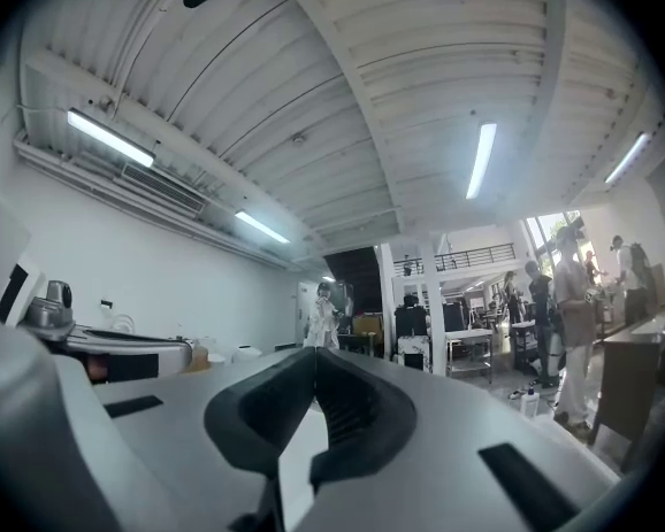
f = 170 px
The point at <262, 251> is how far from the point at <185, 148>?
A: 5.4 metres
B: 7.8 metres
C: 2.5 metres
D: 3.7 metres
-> C
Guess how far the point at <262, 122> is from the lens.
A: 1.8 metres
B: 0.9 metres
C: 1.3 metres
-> C
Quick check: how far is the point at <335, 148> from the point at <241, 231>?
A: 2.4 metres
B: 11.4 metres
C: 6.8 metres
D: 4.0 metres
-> A
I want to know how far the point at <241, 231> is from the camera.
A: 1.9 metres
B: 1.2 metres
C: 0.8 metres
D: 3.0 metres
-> D
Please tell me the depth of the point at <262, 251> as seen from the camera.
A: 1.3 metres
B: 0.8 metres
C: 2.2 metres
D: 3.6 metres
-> D
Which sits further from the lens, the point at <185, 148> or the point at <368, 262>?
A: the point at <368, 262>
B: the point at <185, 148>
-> A
